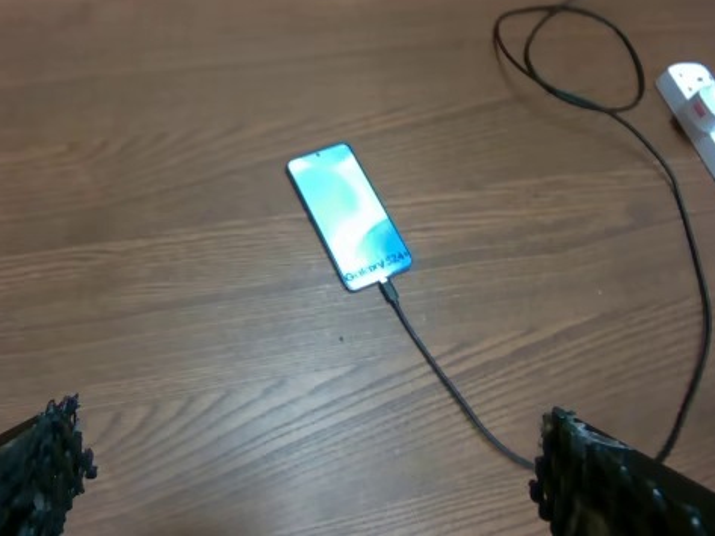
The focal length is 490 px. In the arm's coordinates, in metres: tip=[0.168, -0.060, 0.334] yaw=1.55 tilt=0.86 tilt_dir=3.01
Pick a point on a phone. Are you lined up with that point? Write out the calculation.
Phone: pixel (363, 242)
Spot straight below the gripper: (258, 464)
Gap right in the picture ≈ 0.094 m
Gap up in the picture ≈ 0.208 m
Picture right, in the arm's axes = (cos(yaw), sin(yaw)) = (cos(1.55), sin(1.55)) = (0.021, 1.000)
Picture up, in the arm's axes = (-sin(yaw), cos(yaw)) = (-1.000, 0.021)
Move = gap right × picture right + gap up × picture up = 0.094 × (0.021, 1.000) + 0.208 × (-1.000, 0.021) = (-0.206, 0.098) m
New position = tip + move = (0.168, -0.060) + (-0.206, 0.098) = (-0.038, 0.038) m
Distance to move = √((-0.206)² + 0.098²) = 0.228 m
Lined up (within 0.02 m)? 0.228 ≥ 0.02, so no
